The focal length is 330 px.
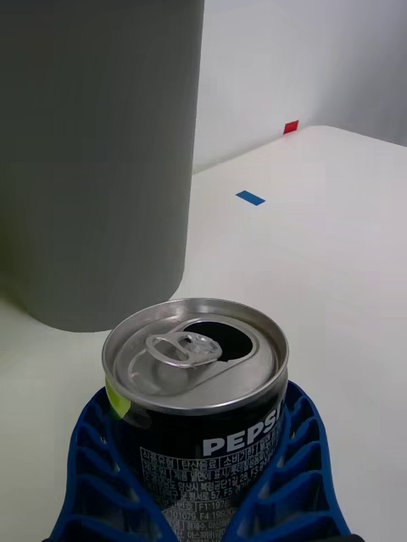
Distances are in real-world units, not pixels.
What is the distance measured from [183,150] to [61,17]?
0.338ft

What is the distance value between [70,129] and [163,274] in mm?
137

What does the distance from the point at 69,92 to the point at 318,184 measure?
15.27 inches

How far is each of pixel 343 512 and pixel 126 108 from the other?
24.5 centimetres

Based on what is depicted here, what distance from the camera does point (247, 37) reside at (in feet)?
1.430

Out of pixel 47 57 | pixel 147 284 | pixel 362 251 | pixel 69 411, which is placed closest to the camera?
pixel 47 57

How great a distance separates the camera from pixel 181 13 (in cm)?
15.9

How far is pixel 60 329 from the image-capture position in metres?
0.280

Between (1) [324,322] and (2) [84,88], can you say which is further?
(1) [324,322]

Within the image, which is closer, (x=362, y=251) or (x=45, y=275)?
(x=45, y=275)

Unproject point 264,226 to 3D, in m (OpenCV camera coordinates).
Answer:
(0.073, -0.054, 0.389)

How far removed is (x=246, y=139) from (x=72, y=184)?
0.422m

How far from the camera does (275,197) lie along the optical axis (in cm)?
43.8

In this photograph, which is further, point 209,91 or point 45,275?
point 209,91

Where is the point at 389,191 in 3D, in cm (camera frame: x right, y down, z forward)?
(25.2, -10.9, 44.5)

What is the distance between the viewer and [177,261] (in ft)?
0.935

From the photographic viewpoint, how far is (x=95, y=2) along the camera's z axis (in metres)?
0.129

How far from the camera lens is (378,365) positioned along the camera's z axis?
0.250m

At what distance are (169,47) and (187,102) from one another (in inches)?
1.55

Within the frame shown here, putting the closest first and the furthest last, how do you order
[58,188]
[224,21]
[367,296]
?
1. [58,188]
2. [367,296]
3. [224,21]

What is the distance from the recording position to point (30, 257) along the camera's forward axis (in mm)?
220

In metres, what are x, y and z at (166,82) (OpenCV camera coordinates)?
(-0.019, -0.101, 0.175)

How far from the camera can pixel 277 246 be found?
1.187ft
